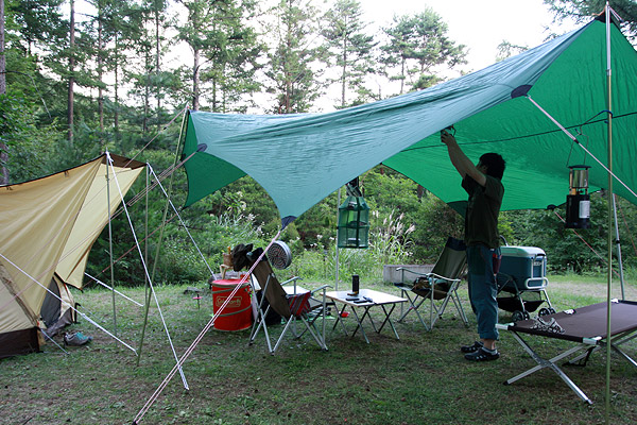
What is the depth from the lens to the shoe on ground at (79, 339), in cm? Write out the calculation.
Opposite edges: (62, 340), (91, 338)
True size across the view: about 24.9 cm
Size in the image = sqrt((91 - 62)^2 + (340 - 338)^2) = 29 px
Focal length: about 410 px
Distance = focal length * true size / size in the image = 410 * 24.9 / 29 = 352.0 cm
